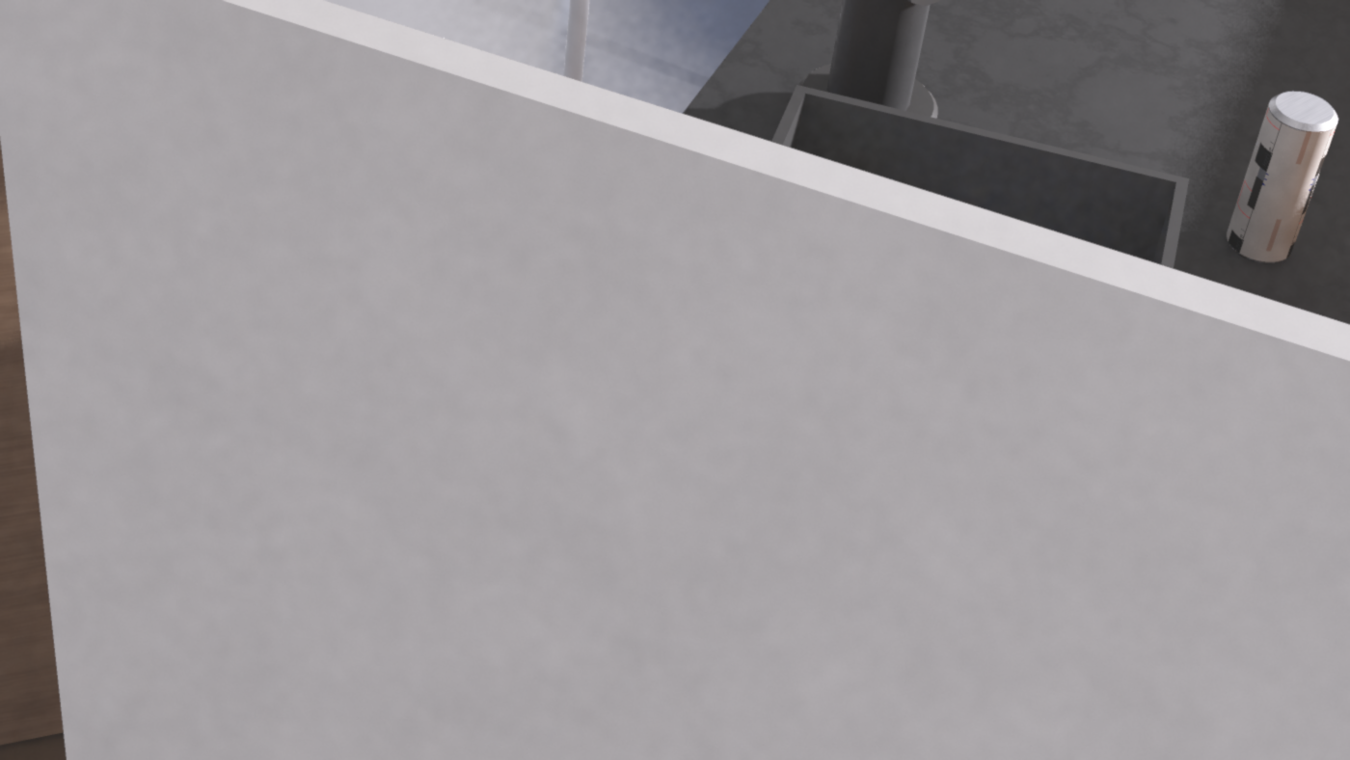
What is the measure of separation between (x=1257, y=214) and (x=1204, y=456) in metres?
1.028

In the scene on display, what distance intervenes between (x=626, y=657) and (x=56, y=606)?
317mm

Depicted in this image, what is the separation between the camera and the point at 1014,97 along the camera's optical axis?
195.5 centimetres

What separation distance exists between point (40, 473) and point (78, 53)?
0.811 ft

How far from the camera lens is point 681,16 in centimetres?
352.5

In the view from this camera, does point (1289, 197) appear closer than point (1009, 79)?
Yes

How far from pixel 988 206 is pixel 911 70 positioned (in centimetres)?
16.4

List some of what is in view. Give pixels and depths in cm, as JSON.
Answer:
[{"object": "can", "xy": [1281, 176], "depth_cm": 174.8}]

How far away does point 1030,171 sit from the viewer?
169.2 centimetres

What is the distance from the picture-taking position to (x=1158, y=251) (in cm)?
166.4

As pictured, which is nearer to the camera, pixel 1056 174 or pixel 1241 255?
pixel 1056 174

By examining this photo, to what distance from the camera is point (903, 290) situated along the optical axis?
0.805 m

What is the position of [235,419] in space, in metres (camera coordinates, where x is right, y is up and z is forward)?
(-0.191, -0.017, 0.983)

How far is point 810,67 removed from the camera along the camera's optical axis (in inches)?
77.04

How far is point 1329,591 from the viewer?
810mm

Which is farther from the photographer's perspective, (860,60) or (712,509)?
(860,60)

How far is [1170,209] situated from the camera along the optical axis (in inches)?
65.10

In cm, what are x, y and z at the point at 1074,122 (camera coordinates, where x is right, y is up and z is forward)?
(34.2, 22.1, 193.5)
